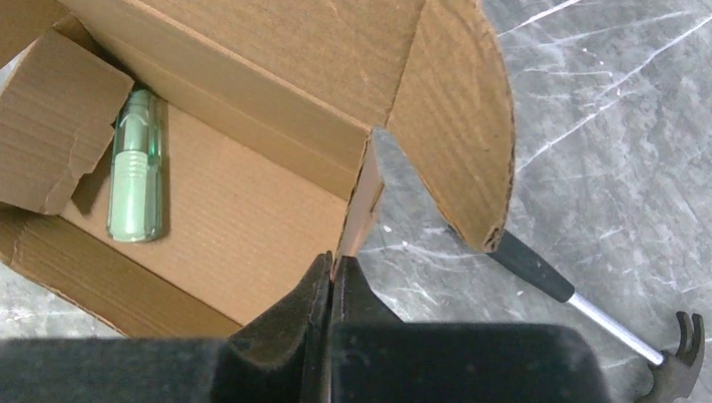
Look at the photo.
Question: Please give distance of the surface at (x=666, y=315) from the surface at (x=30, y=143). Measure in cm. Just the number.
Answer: 36.1

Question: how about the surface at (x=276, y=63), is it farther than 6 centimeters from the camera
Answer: Yes

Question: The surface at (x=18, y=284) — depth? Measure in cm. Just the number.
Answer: 24.5

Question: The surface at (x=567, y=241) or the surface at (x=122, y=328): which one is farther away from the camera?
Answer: surface at (x=567, y=241)

